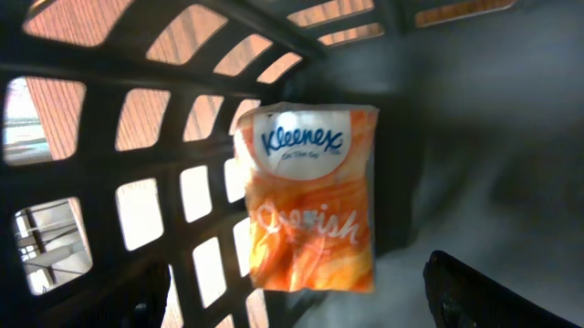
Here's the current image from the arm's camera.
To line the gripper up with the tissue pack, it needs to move seven millimetres to the right.
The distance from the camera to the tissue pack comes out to one hundred eight millimetres.
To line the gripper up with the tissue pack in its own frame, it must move fourteen millimetres up.
